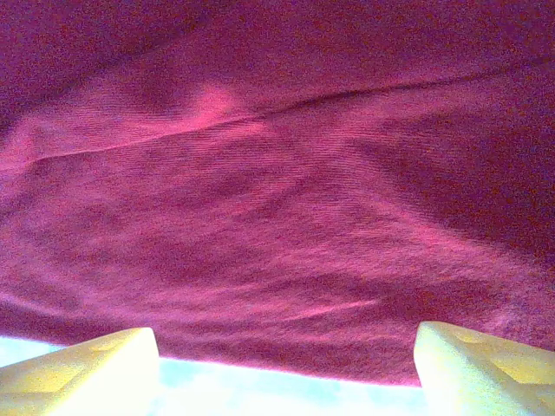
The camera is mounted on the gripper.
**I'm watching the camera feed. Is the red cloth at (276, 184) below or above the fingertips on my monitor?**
above

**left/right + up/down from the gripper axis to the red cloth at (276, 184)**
left by 0.003 m and up by 0.035 m

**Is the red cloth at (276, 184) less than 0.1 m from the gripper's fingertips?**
yes

